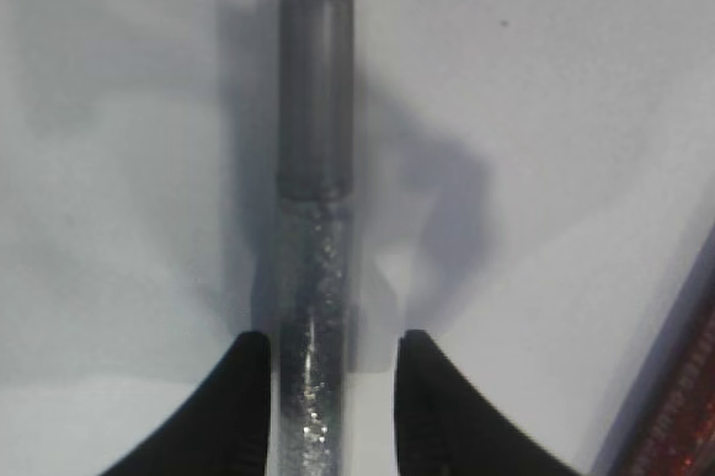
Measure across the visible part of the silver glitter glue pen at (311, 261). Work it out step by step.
Actual size ≈ 1.3 cm
Opposite edges: (277, 261), (348, 261)
Apparent size = 348 − 277 = 71 px
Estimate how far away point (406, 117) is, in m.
0.111
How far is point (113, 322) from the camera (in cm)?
12.1
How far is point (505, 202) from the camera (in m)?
0.119
